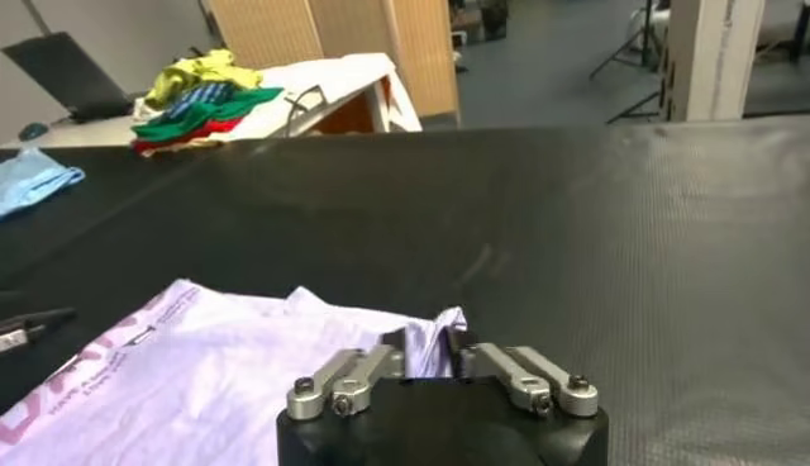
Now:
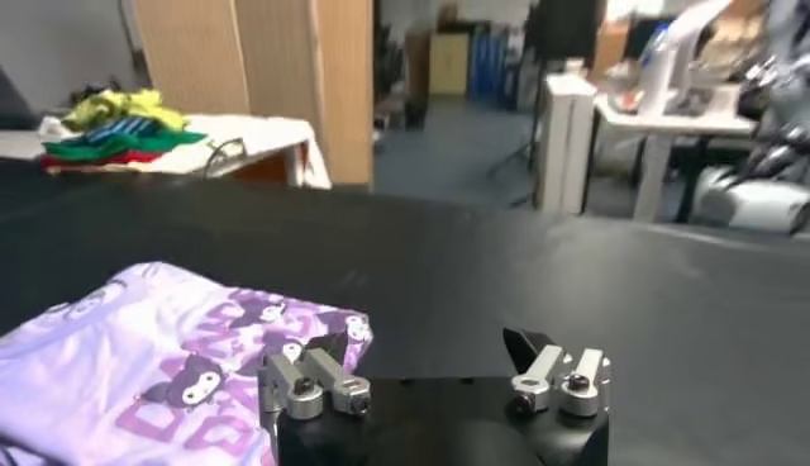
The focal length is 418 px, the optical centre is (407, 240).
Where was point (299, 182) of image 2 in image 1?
[385, 123]
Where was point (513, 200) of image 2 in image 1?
[624, 108]
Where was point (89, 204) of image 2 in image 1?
[178, 188]
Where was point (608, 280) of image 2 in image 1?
out of view
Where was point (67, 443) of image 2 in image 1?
out of view
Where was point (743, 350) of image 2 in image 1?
out of view
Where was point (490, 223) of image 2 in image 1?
[666, 149]
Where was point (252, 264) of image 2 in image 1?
[355, 246]
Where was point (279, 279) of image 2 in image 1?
[391, 266]
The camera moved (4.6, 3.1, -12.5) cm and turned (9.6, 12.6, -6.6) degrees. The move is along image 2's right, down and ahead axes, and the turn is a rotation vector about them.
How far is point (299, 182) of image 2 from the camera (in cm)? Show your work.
Same point in image 1: (385, 123)
Lens distortion: small
Without the rotation = (385, 123) rotated by (-9.6, -12.6, 6.6) degrees = (302, 186)
Disparity in y = 186 - 182 = 4 px, too small to triangulate
Depth by eye ≈ 138.5 cm
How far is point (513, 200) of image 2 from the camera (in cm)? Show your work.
Same point in image 1: (624, 108)
Lens distortion: small
Without the rotation = (624, 108) rotated by (-9.6, -12.6, 6.6) degrees = (521, 207)
Disparity in x = 521 - 513 = 8 px, too small to triangulate
Depth by eye ≈ 289.6 cm
